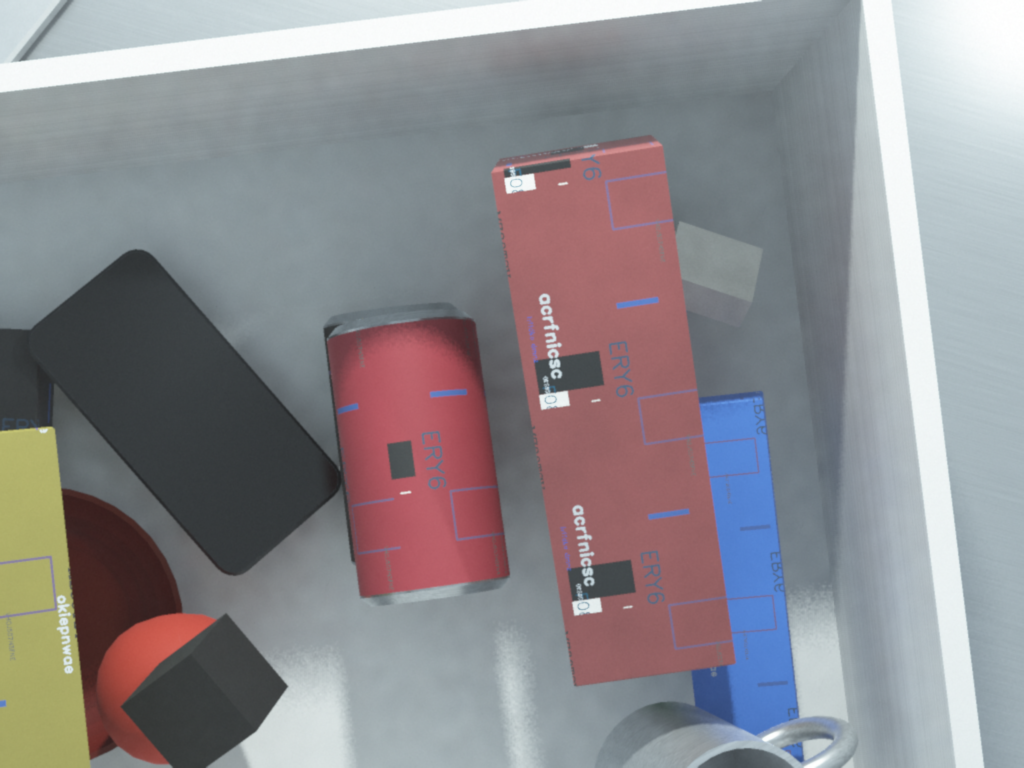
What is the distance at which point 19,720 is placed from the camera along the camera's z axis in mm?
642

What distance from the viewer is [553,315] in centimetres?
66.0

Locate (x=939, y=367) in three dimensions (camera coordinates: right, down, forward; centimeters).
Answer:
(21.5, -0.8, 84.9)

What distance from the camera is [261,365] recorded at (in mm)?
846

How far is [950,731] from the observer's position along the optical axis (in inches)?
24.81

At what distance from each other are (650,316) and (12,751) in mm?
295

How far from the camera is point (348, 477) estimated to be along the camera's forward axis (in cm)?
72.8

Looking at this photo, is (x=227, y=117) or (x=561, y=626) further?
(x=561, y=626)

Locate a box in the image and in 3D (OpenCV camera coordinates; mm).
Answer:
(614, 408), at (40, 10, 667)

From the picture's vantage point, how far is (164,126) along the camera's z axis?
0.741 meters

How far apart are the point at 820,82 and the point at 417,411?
0.731 feet

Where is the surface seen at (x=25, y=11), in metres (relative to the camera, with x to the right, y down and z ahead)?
(-0.241, -0.185, 0.837)

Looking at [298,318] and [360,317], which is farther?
[298,318]

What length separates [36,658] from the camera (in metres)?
0.647

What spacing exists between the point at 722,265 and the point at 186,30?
0.296 m

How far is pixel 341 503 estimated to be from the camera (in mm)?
845

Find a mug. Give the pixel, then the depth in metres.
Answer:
(709, 736), 0.682 metres

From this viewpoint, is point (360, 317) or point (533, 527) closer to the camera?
point (360, 317)

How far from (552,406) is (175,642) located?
217 mm
